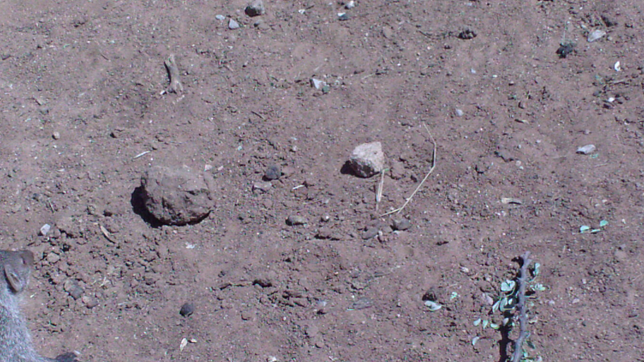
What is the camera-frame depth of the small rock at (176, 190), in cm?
405.5
